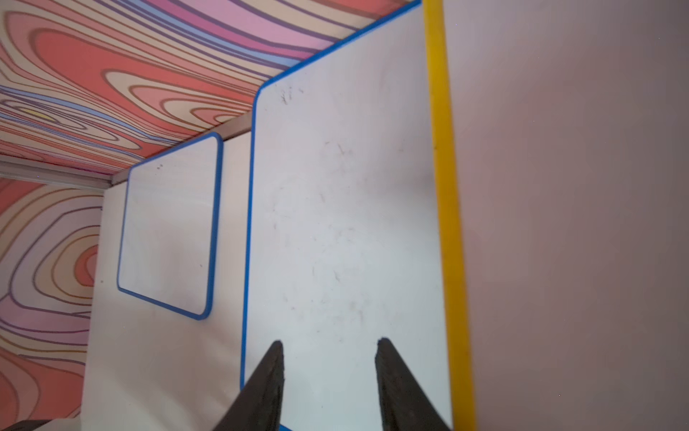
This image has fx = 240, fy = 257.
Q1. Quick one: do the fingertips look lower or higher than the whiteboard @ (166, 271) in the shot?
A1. lower

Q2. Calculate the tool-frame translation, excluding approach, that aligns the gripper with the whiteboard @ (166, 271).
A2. 24.6 centimeters left, 13.8 centimeters down

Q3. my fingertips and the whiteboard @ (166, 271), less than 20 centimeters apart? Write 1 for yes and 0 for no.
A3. 0

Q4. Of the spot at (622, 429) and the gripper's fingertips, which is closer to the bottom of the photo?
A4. the spot at (622, 429)

